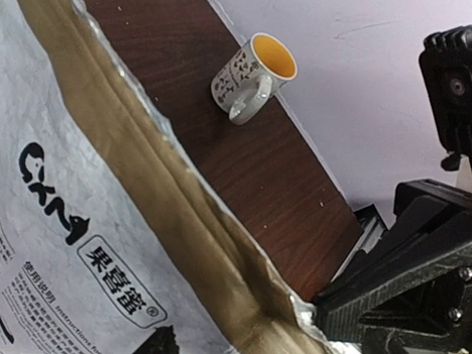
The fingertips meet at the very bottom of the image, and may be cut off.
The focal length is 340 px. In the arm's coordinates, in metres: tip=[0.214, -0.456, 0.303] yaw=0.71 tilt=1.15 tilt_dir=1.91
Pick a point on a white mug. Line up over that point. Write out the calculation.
White mug: pixel (262, 67)
Going straight down, the gripper lands at: (221, 350)
Error right in the image ≈ 0.108 m
Error up in the image ≈ 0.363 m
Image right, in the arm's axes = (cos(yaw), sin(yaw)) = (cos(0.71), sin(0.71)) = (0.758, 0.652)
Image up, in the arm's axes = (-sin(yaw), cos(yaw)) = (-0.652, 0.758)
Move = error right * image right + error up * image up = 0.108 * (0.758, 0.652) + 0.363 * (-0.652, 0.758) = (-0.155, 0.346) m
Target = tip + move = (0.214, -0.456) + (-0.155, 0.346) = (0.059, -0.110) m
Distance to move = sqrt((-0.155)^2 + 0.346^2) = 0.379 m
Lined up before moving (within 0.02 m)? 0.379 >= 0.02, so no
